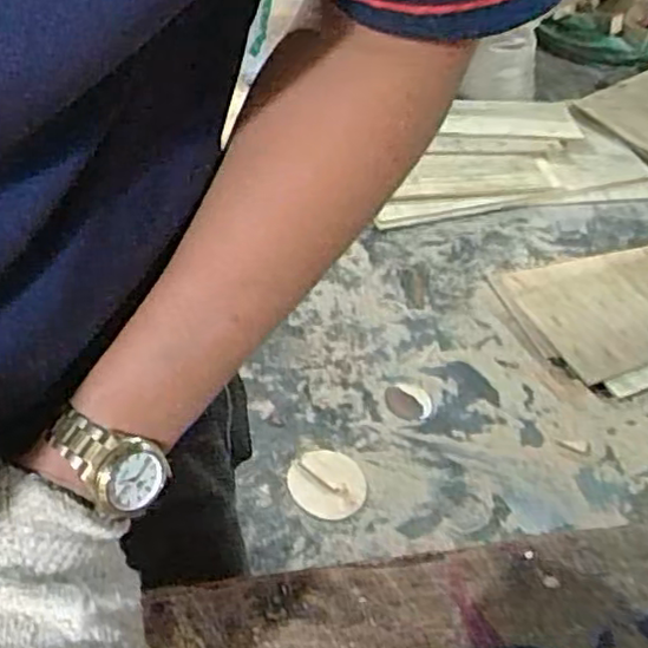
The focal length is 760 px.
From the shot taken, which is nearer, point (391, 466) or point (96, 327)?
point (96, 327)

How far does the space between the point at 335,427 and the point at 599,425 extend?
1.517ft

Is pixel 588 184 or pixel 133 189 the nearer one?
pixel 133 189

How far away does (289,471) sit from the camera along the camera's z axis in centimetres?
131.4

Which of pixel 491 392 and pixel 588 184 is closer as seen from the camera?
pixel 491 392

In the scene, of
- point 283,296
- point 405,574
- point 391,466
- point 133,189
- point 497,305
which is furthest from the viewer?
point 497,305

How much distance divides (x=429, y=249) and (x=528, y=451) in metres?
0.551

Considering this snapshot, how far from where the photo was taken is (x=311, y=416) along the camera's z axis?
140.5 centimetres

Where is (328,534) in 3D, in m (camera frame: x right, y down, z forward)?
(0.004, 0.347, 1.252)

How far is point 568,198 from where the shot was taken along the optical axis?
1919mm

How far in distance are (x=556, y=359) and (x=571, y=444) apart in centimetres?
20.9

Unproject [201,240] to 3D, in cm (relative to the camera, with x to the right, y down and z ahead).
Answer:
(-5.5, -3.6, 33.3)

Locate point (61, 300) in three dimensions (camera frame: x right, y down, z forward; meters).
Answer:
(-0.104, -0.009, 0.289)

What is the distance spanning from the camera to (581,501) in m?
1.308

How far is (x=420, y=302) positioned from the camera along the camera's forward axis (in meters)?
1.627

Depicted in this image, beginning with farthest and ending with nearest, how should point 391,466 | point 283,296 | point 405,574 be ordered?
1. point 391,466
2. point 405,574
3. point 283,296

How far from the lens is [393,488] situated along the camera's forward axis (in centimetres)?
131.7

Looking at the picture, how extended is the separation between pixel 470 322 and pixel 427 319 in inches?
3.32

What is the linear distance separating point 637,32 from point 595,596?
2.519 metres

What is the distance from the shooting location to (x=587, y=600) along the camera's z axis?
468 millimetres

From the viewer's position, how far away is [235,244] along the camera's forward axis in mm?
324

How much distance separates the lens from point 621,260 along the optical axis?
1843 mm

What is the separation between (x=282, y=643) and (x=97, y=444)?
0.182 m
